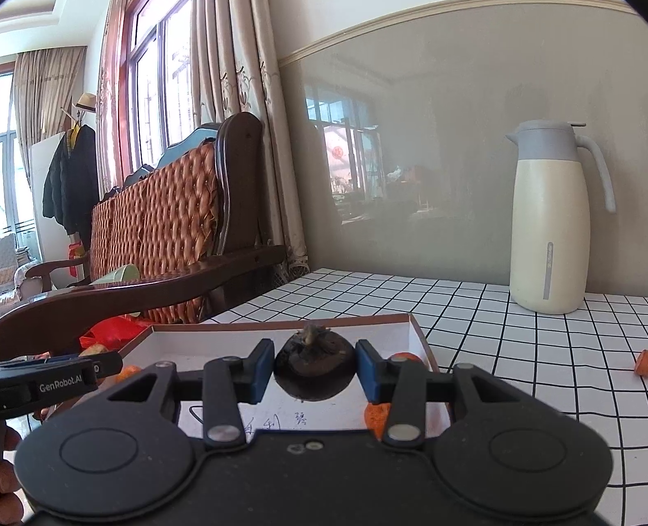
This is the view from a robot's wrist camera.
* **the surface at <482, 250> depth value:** 515 mm
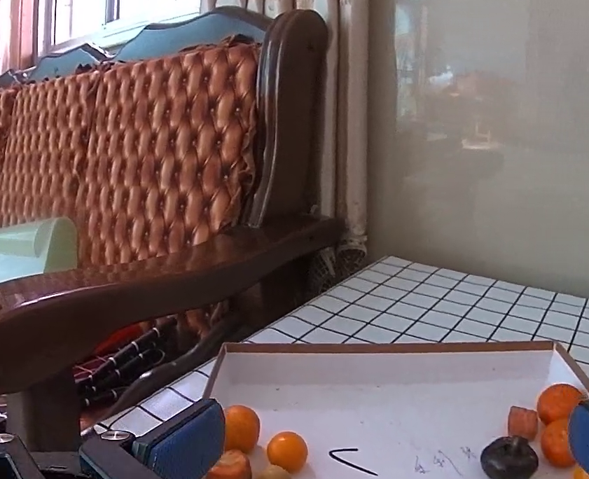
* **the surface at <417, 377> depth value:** 481 mm
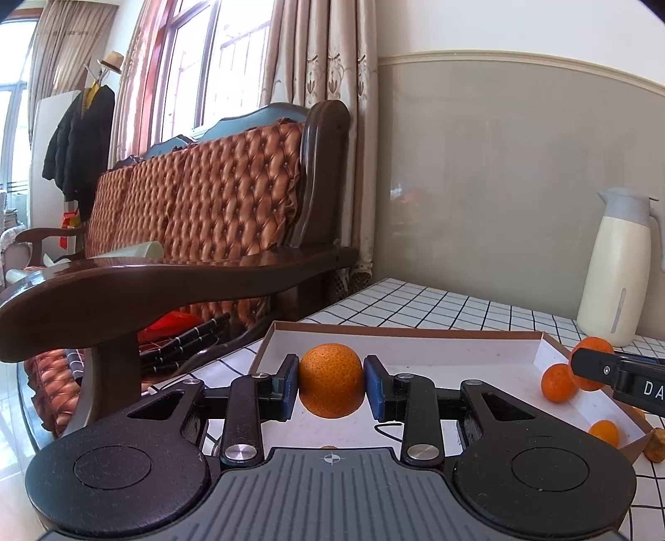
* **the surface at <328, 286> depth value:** 685 mm
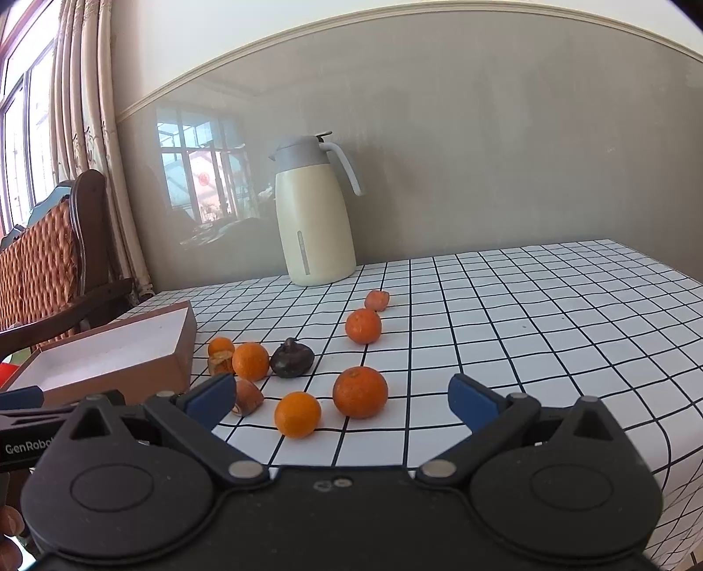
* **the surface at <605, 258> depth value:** 442 mm
